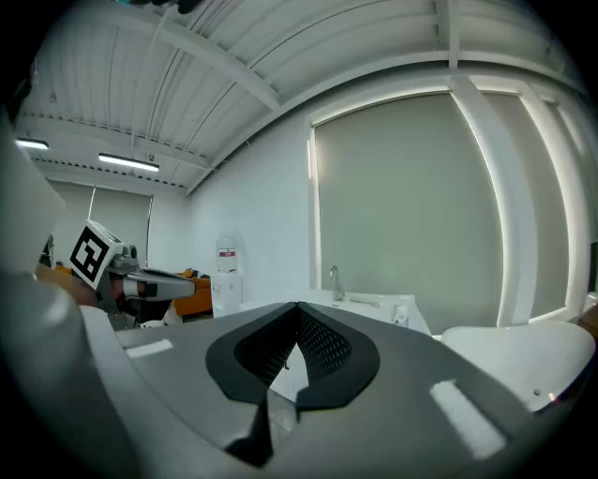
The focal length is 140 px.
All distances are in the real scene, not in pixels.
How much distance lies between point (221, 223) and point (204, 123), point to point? 1.57 m
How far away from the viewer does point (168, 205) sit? 3.12 m
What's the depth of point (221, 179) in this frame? 2.30 m
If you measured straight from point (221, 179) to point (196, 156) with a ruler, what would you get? 0.77 m
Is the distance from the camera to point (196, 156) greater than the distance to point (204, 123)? yes
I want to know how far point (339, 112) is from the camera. 1.17 m
